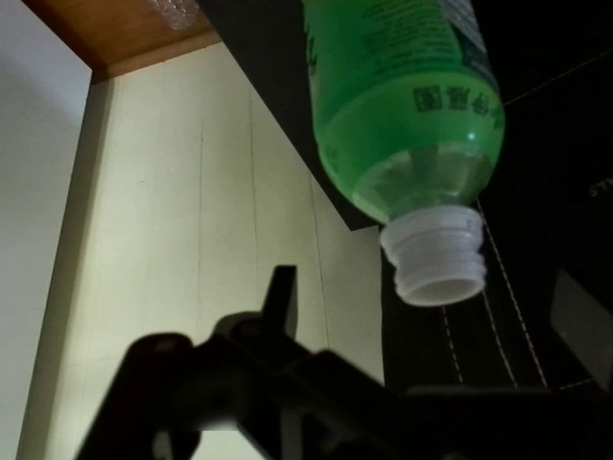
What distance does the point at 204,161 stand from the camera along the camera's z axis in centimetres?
70.2

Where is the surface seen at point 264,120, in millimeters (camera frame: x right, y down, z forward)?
(-59, -159, 693)

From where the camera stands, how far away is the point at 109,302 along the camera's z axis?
0.654 m

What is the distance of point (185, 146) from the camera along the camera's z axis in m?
0.728

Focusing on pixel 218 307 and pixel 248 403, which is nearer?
pixel 248 403

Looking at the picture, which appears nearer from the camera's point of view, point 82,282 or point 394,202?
point 394,202

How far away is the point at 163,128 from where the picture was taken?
30.04 inches

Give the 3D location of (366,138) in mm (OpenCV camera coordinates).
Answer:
(18, -27, 142)

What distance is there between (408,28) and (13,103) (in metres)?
0.709

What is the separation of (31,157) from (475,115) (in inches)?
27.97

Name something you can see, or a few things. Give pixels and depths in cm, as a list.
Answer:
- green bottle (408, 106): 13.6 cm

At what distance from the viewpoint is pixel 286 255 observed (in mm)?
586

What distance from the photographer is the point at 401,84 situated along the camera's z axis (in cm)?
13.6

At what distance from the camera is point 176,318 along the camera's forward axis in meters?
0.607

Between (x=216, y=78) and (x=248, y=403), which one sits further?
(x=216, y=78)

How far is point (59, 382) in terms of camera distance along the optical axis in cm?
62.9

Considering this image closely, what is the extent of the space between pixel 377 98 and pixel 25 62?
29.86 inches

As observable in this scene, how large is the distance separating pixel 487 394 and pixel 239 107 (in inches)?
26.80
